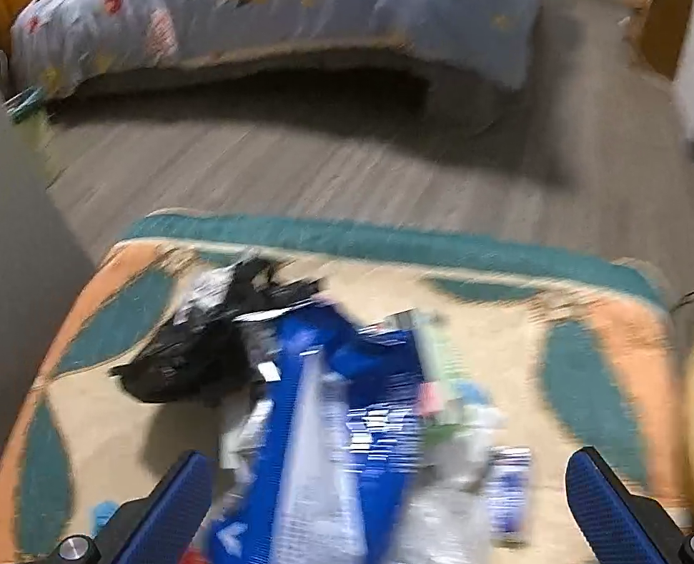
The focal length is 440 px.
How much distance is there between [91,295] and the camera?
1.219 ft

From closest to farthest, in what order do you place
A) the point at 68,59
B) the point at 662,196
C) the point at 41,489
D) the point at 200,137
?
the point at 41,489 < the point at 662,196 < the point at 200,137 < the point at 68,59

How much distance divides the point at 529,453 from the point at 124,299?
1.150 feet

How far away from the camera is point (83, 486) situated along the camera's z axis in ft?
0.836

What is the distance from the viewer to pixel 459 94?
85.8cm

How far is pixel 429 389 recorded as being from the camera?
8.45 inches

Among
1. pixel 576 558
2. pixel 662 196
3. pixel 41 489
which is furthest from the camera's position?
pixel 662 196

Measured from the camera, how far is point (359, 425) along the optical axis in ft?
0.647

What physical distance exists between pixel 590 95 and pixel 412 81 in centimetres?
52.4

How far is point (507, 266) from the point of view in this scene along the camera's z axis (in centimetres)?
31.9

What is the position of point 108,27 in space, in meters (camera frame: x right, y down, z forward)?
(-0.760, -0.820, 1.068)

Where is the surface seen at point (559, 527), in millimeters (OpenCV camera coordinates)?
(119, 137, 199)

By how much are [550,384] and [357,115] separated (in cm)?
89.0

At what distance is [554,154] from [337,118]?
0.506 metres

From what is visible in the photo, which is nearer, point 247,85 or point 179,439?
point 179,439

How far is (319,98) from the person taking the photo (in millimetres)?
1098

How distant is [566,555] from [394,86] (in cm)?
115.3

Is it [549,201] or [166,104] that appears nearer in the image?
[549,201]

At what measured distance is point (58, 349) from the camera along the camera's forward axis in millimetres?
339

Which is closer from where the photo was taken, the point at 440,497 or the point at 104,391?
the point at 440,497

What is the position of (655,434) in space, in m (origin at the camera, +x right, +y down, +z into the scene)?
(0.198, 0.094, 0.220)

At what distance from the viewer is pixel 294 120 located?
1028mm

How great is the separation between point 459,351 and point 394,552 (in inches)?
6.03
